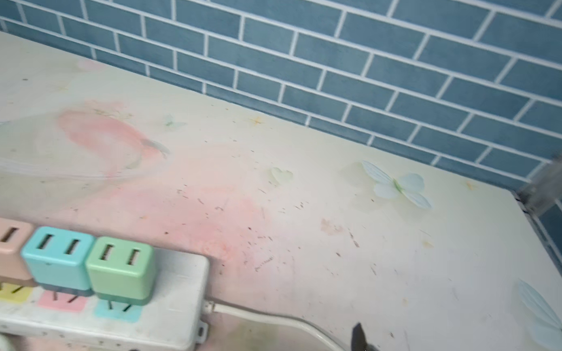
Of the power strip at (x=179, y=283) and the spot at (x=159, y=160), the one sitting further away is the spot at (x=159, y=160).
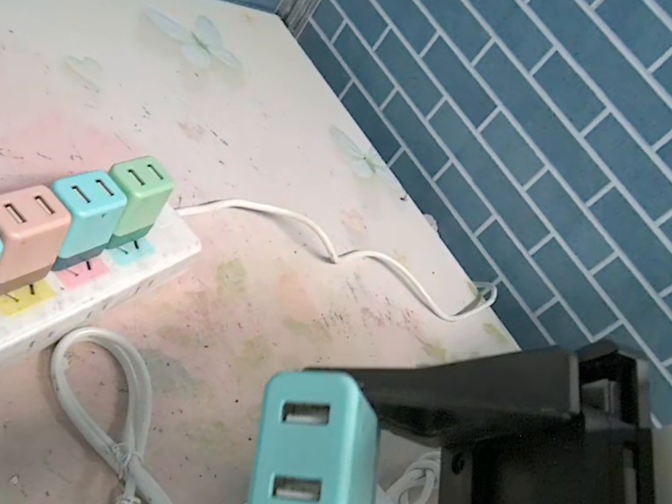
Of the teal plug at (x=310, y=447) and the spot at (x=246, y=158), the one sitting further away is the spot at (x=246, y=158).
